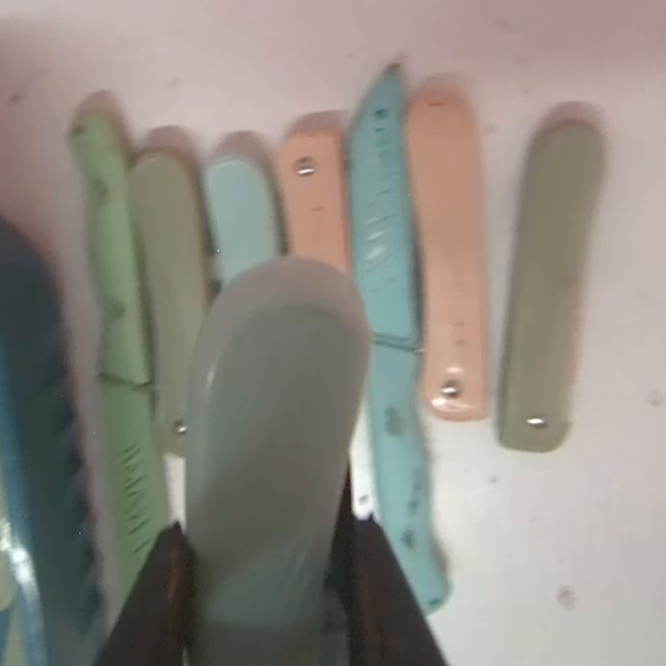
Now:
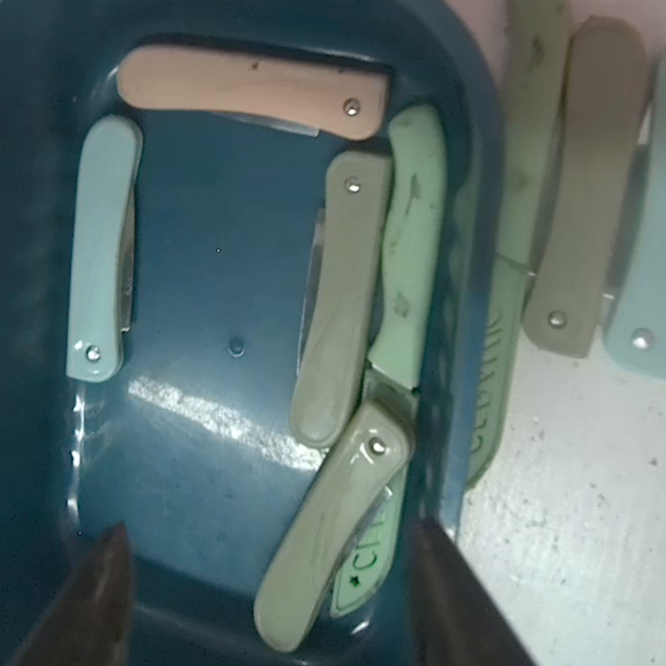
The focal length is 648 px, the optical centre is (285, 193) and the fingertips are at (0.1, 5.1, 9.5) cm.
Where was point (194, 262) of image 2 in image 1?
out of view
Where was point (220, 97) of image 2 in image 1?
out of view
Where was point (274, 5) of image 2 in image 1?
out of view
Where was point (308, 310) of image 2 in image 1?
out of view
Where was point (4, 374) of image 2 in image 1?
out of view
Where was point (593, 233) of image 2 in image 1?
[188, 343]
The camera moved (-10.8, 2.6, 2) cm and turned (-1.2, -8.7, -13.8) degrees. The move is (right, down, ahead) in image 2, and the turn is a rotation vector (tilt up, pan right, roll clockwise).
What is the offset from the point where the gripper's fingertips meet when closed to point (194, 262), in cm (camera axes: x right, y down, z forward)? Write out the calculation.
Match in image 1: out of view, so can't triangulate
Estimated depth: about 25.0 cm
Right of the camera: about -3.5 cm
Down from the camera: about 2.5 cm
From the fingertips = (right, down, depth) - fingertips = (-3.5, 2.5, 25.0) - (0.1, 5.1, 9.5) = (-3.6, -2.6, 15.5) cm
If I closed now, would that point be between the fingertips? no
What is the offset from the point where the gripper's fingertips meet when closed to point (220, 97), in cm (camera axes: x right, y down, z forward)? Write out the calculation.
Match in image 1: out of view, so can't triangulate
Estimated depth: about 23.5 cm
Right of the camera: about -2.4 cm
Down from the camera: about -3.2 cm
From the fingertips = (right, down, depth) - fingertips = (-2.4, -3.2, 23.5) - (0.1, 5.1, 9.5) = (-2.5, -8.3, 14.0) cm
If I closed now, would that point be between the fingertips? no
